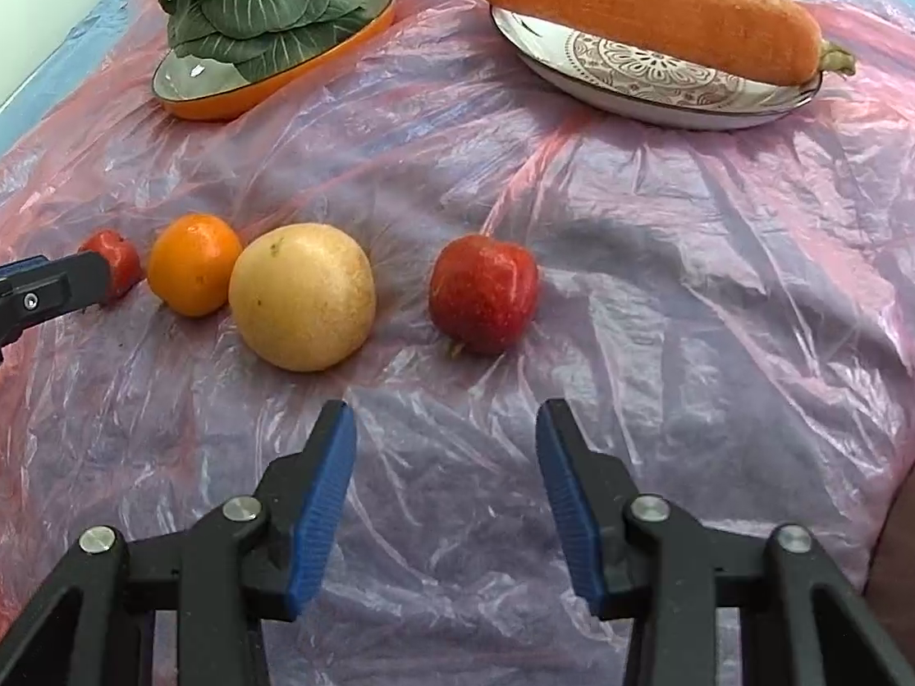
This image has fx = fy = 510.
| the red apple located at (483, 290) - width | 0.032m |
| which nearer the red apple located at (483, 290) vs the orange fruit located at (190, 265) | the red apple |
